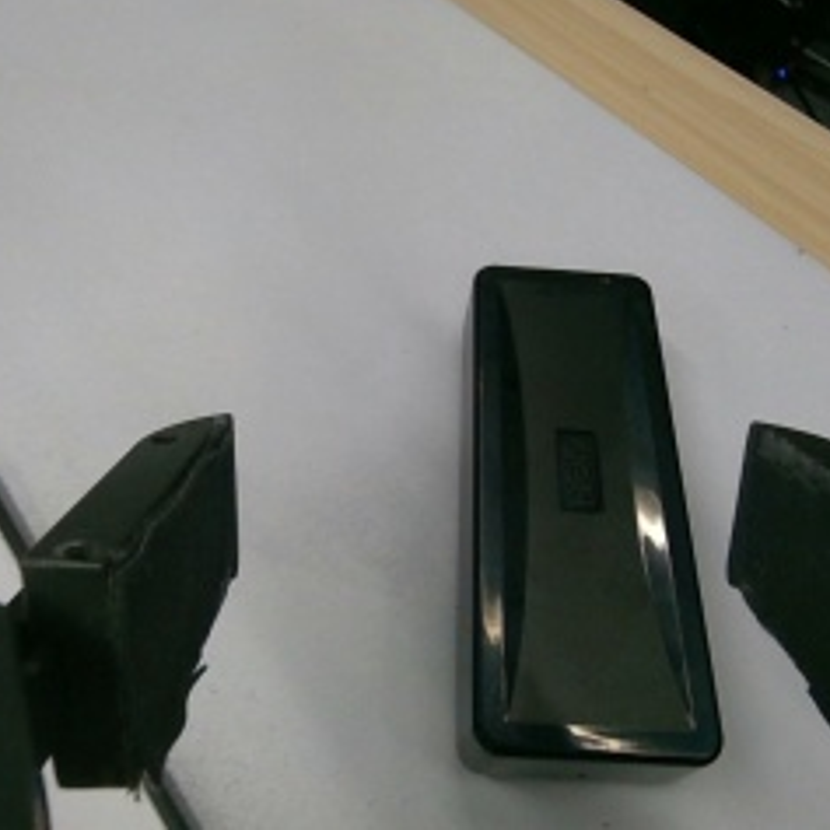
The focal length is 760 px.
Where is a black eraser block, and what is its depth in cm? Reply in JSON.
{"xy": [586, 681], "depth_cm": 15.0}
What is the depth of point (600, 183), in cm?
26.5
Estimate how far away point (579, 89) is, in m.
0.293
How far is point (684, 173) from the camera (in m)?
0.270
